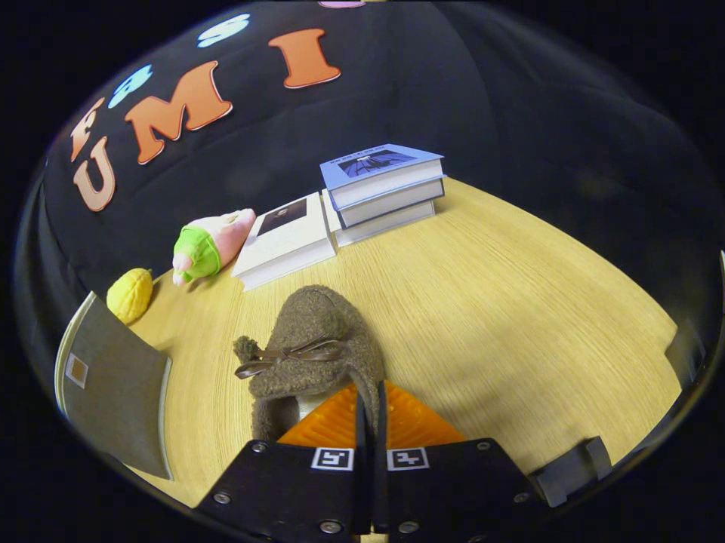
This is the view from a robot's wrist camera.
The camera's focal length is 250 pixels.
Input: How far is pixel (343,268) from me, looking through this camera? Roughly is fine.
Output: Pixel (343,268) sits about 33 centimeters away.
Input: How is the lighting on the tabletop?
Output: Bright and fairly even
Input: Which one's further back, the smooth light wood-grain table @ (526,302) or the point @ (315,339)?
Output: The smooth light wood-grain table, it's more distant.
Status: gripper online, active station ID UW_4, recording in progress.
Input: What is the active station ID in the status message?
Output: UW_4
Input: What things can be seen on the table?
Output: Books, a pink and green plush toy, a yellow lemon-like object, a fuzzy brown item
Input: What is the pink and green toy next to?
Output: It is next to a white book lying on the table.
